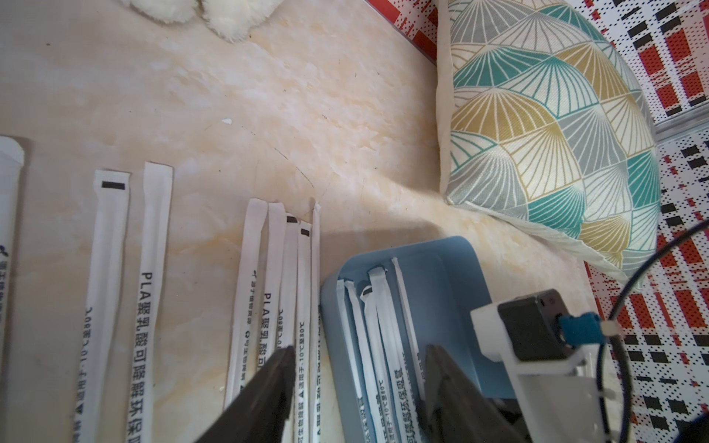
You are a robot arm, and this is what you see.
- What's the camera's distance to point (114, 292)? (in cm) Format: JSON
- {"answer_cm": 13.7}
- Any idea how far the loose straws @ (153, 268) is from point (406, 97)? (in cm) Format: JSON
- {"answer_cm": 35.9}
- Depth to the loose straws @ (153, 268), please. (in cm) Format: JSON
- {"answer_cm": 14.8}
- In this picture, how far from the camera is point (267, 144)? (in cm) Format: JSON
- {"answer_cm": 21.9}
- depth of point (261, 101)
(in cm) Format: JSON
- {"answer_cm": 23.0}
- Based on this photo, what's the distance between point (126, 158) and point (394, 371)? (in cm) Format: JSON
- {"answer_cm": 24.4}
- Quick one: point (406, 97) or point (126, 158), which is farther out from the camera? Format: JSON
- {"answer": "point (406, 97)"}
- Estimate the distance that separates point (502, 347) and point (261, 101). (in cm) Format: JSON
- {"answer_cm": 26.0}
